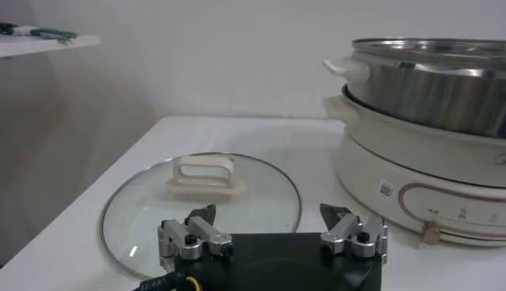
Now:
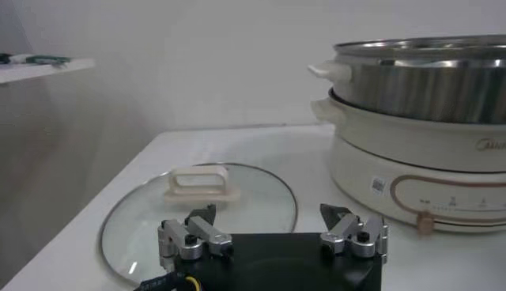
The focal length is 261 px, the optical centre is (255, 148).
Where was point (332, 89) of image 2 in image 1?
[346, 87]
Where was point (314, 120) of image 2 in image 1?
[324, 115]
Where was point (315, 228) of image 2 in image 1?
[315, 227]
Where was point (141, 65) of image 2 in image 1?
[148, 45]
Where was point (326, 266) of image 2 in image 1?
on the gripper
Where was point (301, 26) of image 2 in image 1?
[317, 16]
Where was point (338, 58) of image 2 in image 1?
[356, 55]
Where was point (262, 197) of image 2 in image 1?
[266, 192]
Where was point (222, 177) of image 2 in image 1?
[227, 170]
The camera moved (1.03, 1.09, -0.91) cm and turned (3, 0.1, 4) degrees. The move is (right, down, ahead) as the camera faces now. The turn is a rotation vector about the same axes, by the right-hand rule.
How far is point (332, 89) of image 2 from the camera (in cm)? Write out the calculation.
Same point in image 1: (346, 87)
Lens distortion: small
With the camera's turn undone = (346, 87) rotated by (-3, -0.1, -4) degrees = (341, 95)
Shift in x = 341 − 332 = 9 px, too small to triangulate
Depth by eye ≈ 41.0 cm
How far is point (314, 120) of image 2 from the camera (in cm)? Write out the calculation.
Same point in image 1: (324, 115)
Lens distortion: small
With the camera's turn undone = (324, 115) rotated by (-3, -0.1, -4) degrees = (321, 124)
Shift in x = 321 − 314 = 7 px, too small to triangulate
Depth by eye ≈ 71.5 cm
